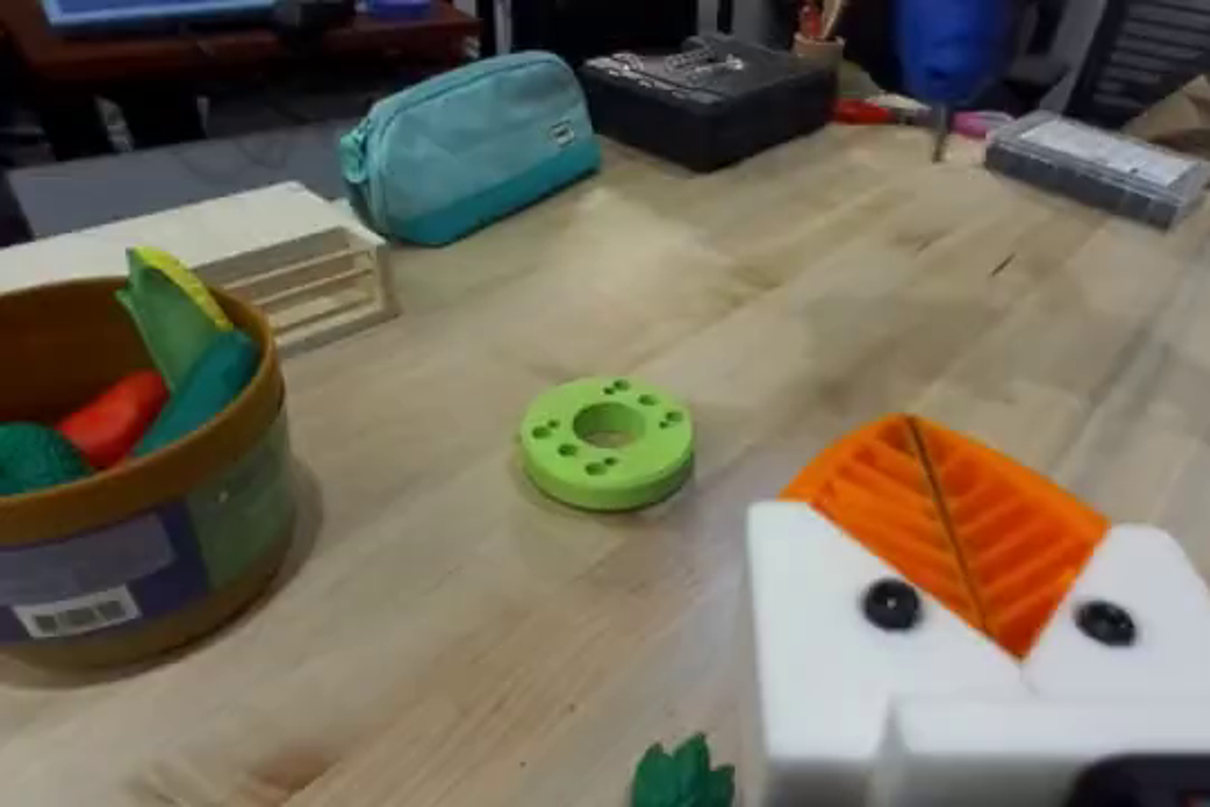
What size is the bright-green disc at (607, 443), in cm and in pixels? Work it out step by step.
True span ≈ 8.4 cm
Edges: (523, 443), (693, 443)
Span in the image = 693 − 523 = 170 px
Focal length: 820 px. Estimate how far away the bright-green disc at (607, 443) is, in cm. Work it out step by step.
Distance = focal length × true span ÷ span in the image = 820 × 8.4 ÷ 170 = 40.5 cm
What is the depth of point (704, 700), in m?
0.320
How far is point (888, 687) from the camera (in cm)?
9.9
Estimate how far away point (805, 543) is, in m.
0.124
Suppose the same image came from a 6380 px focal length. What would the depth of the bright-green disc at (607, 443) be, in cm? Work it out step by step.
Distance = focal length × true span ÷ span in the image = 6380 × 8.4 ÷ 170 = 315.2 cm
